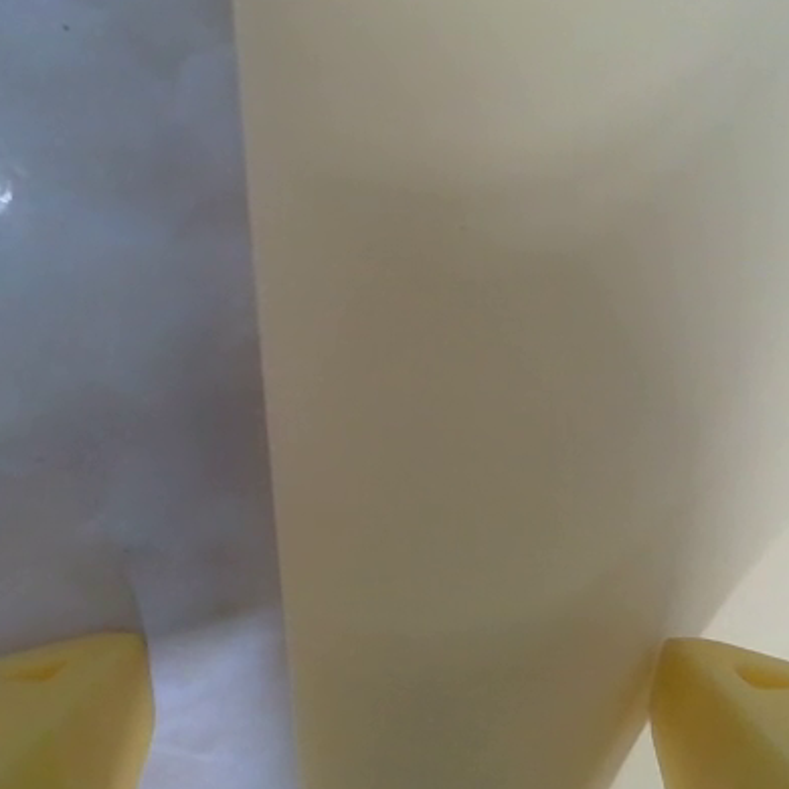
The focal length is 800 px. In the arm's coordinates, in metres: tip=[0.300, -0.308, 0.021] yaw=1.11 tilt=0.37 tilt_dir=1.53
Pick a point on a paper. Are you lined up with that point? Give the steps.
Paper: pixel (573, 294)
Going straight down, the gripper lands at: (389, 643)
Error right in the image ≈ 0.021 m
Error up in the image ≈ 0.043 m
Image right, in the arm's axes = (cos(yaw), sin(yaw)) = (cos(1.11), sin(1.11)) = (0.445, 0.896)
Image up, in the arm's axes = (-sin(yaw), cos(yaw)) = (-0.896, 0.445)
Move = error right × image right + error up × image up = 0.021 × (0.445, 0.896) + 0.043 × (-0.896, 0.445) = (-0.029, 0.038) m
Target = tip + move = (0.300, -0.308) + (-0.029, 0.038) = (0.271, -0.270) m
Distance to move = √((-0.029)² + 0.038²) = 0.048 m
Lined up (within 0.02 m)? 0.048 ≥ 0.02, so no
